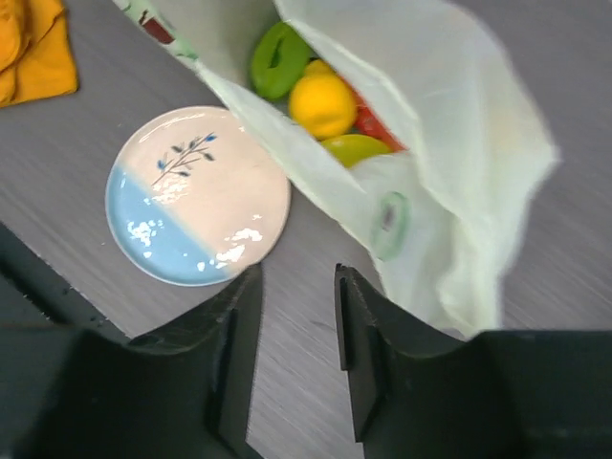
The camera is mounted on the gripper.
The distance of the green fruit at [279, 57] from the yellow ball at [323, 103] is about 0.077 m.
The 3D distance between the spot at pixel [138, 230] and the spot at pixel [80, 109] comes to 0.170 m.
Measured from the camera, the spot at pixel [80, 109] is 0.449 m away.
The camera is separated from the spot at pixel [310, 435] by 0.405 m.
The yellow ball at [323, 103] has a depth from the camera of 0.396 m.
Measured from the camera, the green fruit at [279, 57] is 0.414 m away.
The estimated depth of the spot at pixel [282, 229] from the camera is 0.426 m.
